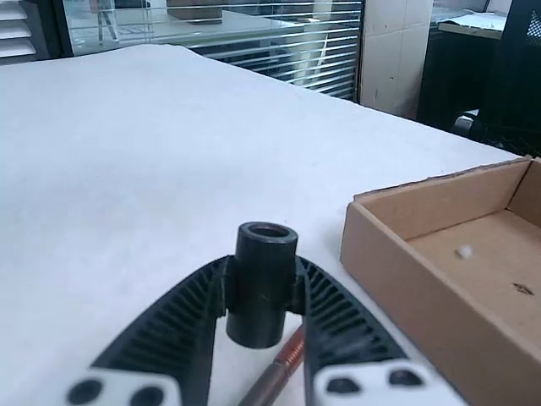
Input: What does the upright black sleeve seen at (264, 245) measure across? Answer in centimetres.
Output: 2.2 cm
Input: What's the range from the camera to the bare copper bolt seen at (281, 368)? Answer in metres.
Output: 0.146 m
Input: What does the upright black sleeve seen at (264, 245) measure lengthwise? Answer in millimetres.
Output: 41 mm
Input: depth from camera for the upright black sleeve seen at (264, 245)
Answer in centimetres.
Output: 11.3 cm
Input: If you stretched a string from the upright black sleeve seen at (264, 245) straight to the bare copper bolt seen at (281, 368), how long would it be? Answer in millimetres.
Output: 60 mm
